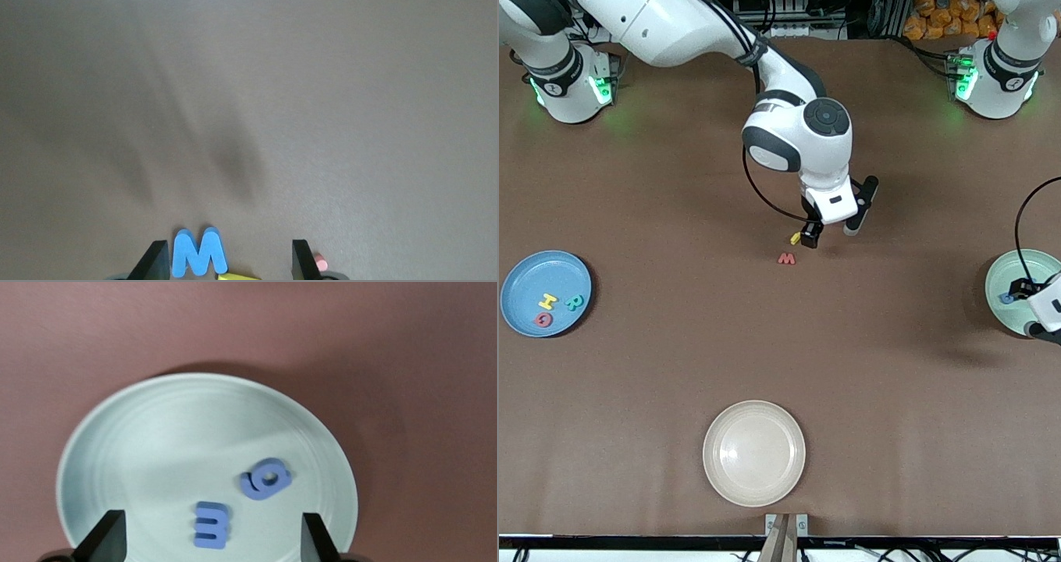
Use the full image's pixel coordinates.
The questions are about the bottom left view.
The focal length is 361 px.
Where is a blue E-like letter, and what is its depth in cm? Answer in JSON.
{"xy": [211, 526], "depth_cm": 26.1}
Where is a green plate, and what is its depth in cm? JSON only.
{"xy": [141, 442], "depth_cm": 24.9}
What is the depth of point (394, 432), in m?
0.24
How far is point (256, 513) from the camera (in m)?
0.26
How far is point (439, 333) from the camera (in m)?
0.22
